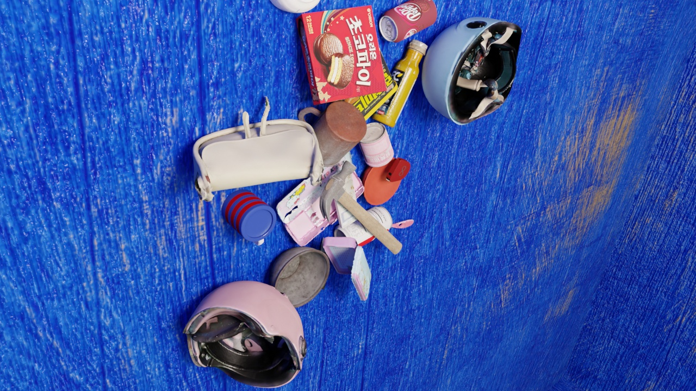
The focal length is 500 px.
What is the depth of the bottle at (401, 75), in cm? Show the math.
Edges: (420, 41), (382, 123)
Actual span ≈ 19.5 cm
Span in pixels = √((420 − 382)² + (123 − 41)²) = 90 px
Depth = focal length × actual span / span in pixels = 500 × 19.5 / 90 = 108.3 cm
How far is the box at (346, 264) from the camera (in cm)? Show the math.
Edges: (326, 237), (365, 300)
Actual span ≈ 16.9 cm
Span in pixels = √((365 − 326)² + (300 − 237)²) = 74 px
Depth = focal length × actual span / span in pixels = 500 × 16.9 / 74 = 114.2 cm
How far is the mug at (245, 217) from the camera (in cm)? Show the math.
Edges: (226, 197), (270, 232)
Actual span ≈ 10.7 cm
Span in pixels = √((270 − 226)² + (232 − 197)²) = 56 px
Depth = focal length × actual span / span in pixels = 500 × 10.7 / 56 = 95.5 cm
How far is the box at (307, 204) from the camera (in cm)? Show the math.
Edges: (285, 228), (354, 171)
Actual span ≈ 19.1 cm
Span in pixels = √((354 − 285)² + (228 − 171)²) = 89 px
Depth = focal length × actual span / span in pixels = 500 × 19.1 / 89 = 107.3 cm
